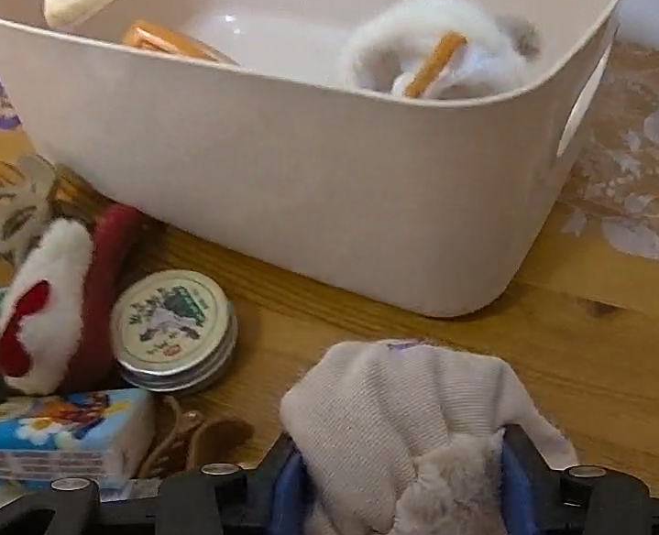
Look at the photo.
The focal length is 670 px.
- I need to know which of the spot at pixel x=416, y=64 and the spot at pixel x=609, y=335 is farther from the camera.
- The spot at pixel x=609, y=335
- depth from camera for the spot at pixel x=479, y=343
I need it in meters. Roughly is fine.
- 0.26 m
- ok so the spot at pixel x=433, y=154 and the spot at pixel x=305, y=455, which one is further away from the camera in this shot
- The spot at pixel x=433, y=154
- Work out how far the spot at pixel x=185, y=92 is from the spot at pixel x=479, y=343. I need it in meters. Roughly is fine.
- 0.14 m
- The spot at pixel x=647, y=426 is how far from the camera? I need it in meters. Roughly is fine.
- 0.22 m
